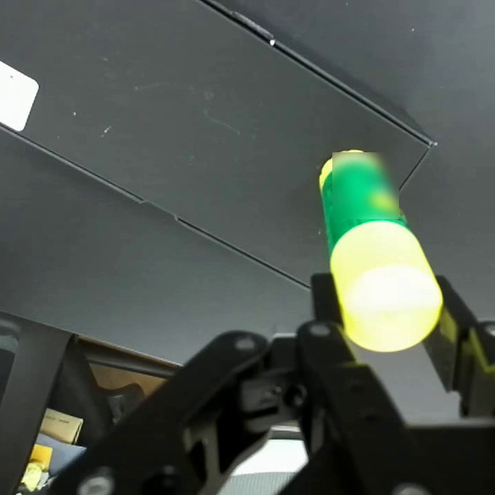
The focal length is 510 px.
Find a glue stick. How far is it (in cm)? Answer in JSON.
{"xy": [384, 279], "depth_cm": 14.5}
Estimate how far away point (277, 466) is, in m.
0.783
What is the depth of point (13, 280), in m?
0.366
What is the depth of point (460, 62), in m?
0.295
